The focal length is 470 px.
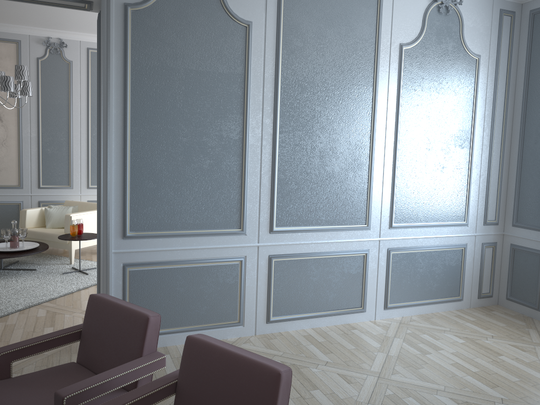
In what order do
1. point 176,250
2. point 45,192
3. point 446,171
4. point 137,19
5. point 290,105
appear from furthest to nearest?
1. point 45,192
2. point 446,171
3. point 290,105
4. point 176,250
5. point 137,19

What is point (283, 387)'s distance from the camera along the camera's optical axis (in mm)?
1498

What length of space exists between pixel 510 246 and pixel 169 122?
314cm

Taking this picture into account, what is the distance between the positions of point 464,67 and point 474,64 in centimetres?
11

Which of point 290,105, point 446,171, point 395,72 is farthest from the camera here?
point 446,171

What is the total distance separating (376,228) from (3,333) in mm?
2814

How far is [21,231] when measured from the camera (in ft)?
15.5

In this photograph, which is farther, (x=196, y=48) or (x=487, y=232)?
(x=487, y=232)

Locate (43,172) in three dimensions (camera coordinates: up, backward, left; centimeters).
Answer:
(29, -603, 292)

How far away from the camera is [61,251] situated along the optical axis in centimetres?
577

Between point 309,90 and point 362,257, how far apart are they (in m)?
1.34

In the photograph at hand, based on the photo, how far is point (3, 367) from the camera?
1.92 m

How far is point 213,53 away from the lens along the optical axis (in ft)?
10.0

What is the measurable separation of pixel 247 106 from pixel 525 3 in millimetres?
2686

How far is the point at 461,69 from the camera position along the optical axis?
384 centimetres

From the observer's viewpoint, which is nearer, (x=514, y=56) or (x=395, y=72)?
(x=395, y=72)

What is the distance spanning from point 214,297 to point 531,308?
2.70 m

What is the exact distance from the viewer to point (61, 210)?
222 inches

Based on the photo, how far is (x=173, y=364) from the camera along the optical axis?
2.87 meters

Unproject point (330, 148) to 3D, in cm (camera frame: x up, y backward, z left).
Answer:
(33, -345, -45)

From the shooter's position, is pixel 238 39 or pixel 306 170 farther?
pixel 306 170

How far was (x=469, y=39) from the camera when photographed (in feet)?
12.6

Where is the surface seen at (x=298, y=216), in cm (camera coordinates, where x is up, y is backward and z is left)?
(-16, -341, -21)
